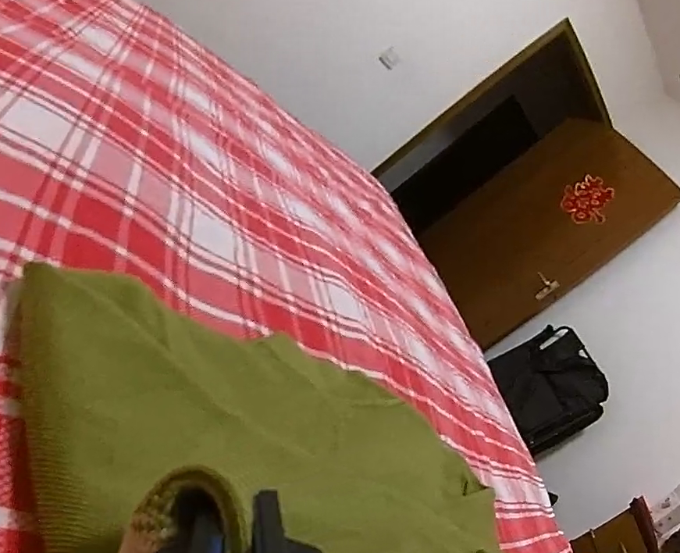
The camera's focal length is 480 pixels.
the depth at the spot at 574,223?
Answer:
257.9 centimetres.
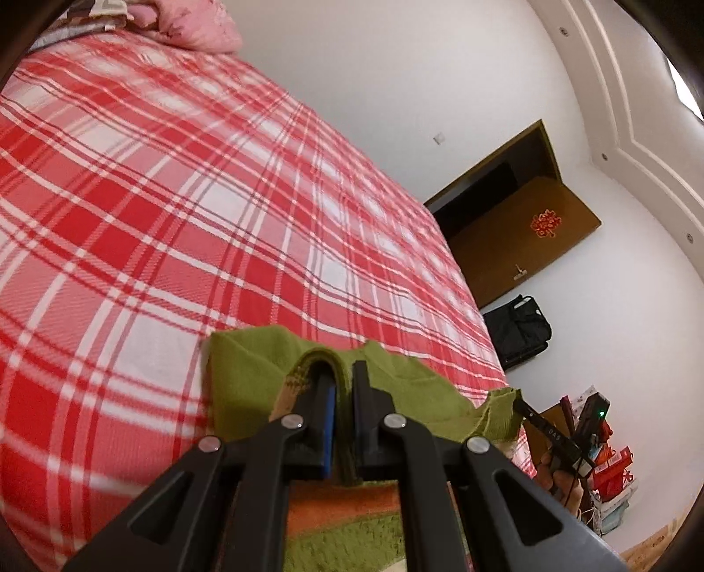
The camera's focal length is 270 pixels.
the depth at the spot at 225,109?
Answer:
35.2 centimetres.
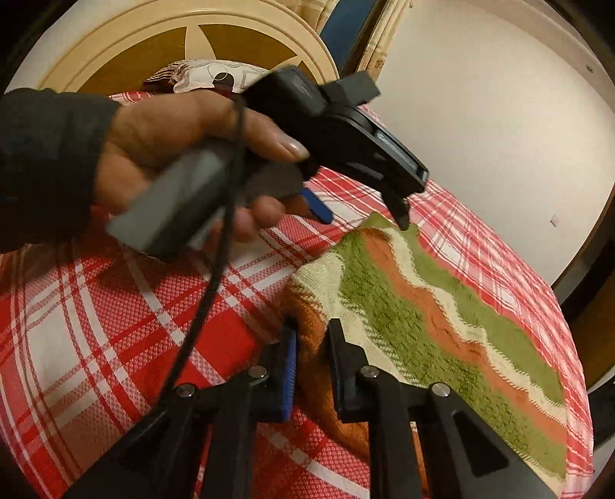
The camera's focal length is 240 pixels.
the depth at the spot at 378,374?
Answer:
7.3 centimetres.
